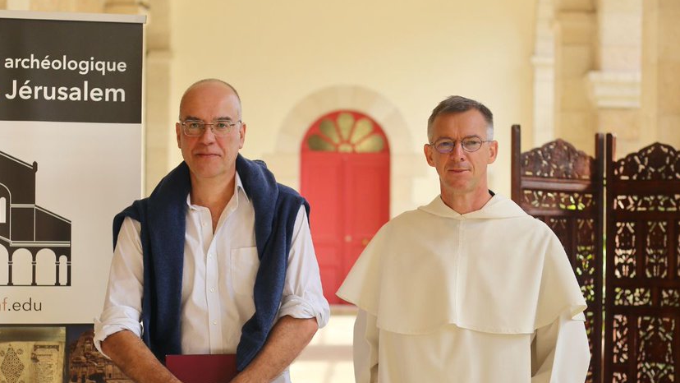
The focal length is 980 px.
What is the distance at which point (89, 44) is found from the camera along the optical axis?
10.7 feet

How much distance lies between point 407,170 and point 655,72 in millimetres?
6827

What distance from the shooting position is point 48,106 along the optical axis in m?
3.24

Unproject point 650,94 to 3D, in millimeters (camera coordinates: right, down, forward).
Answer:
(2137, -668, 6835)

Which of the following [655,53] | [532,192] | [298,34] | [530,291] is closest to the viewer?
[530,291]

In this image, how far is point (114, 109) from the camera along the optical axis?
3.26m

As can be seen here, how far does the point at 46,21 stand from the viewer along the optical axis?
3.23 m

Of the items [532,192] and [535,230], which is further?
[532,192]

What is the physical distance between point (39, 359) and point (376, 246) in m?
1.34

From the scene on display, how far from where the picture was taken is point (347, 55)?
13.4 meters

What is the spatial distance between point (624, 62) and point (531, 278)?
750 cm

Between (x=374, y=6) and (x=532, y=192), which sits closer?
(x=532, y=192)

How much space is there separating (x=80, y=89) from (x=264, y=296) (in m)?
1.24

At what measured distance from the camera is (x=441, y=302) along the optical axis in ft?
7.71

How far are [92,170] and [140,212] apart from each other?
81cm

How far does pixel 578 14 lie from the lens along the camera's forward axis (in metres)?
9.58

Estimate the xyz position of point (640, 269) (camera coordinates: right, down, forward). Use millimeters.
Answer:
(1369, 358, 4513)

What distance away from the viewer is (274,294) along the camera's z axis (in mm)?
2407

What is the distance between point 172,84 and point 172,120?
2.57ft

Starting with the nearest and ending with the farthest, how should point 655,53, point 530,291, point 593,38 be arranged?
1. point 530,291
2. point 655,53
3. point 593,38

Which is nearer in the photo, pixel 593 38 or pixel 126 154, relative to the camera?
pixel 126 154

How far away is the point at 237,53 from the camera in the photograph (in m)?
13.3

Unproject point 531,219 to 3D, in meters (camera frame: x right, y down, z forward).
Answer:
(0.47, 0.07, 2.41)
